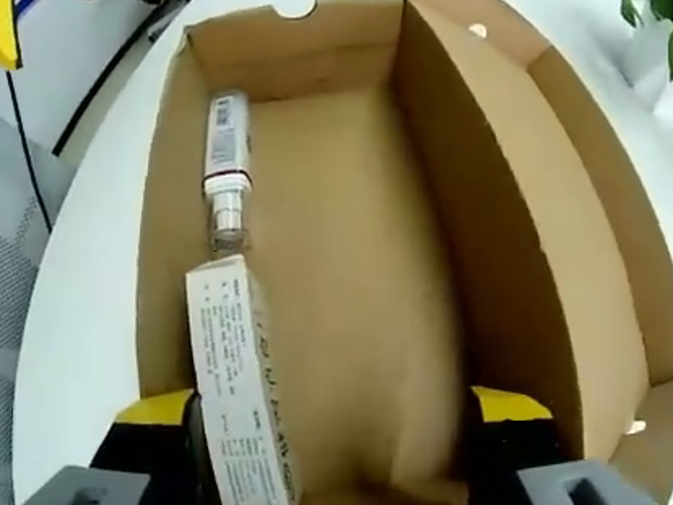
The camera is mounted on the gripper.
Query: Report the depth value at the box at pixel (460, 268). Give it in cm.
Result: 19.1 cm.
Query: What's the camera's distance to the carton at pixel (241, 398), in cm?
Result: 11.7 cm.
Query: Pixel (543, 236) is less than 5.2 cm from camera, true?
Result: No.
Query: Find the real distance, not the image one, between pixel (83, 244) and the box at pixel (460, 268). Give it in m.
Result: 0.270 m.
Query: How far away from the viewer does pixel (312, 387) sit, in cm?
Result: 17.8 cm.
